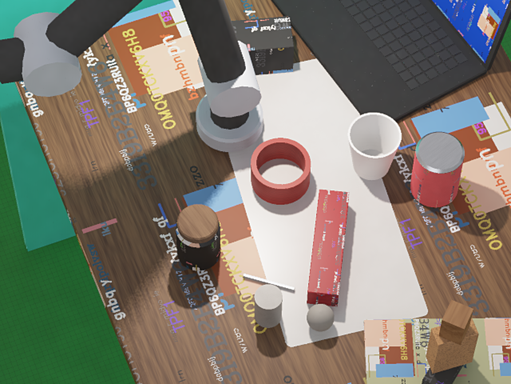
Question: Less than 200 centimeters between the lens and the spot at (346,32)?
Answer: no

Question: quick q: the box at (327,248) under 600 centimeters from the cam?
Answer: yes

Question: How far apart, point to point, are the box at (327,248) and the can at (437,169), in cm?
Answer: 20 centimeters

